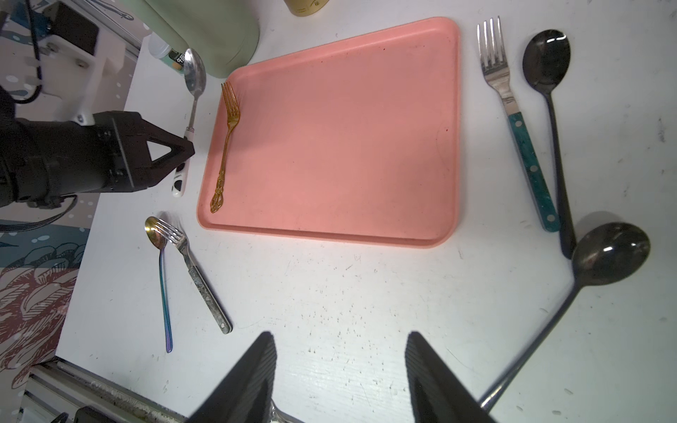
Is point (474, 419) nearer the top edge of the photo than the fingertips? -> No.
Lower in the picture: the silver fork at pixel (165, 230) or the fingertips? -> The fingertips.
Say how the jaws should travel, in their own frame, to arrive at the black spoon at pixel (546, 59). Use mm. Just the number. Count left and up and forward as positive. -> [-206, +107, +214]
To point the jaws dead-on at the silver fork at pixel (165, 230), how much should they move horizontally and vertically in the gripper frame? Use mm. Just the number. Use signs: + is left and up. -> [+295, -120]
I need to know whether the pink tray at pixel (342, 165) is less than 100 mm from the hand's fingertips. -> No.
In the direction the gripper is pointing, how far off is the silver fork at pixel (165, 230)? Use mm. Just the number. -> 278
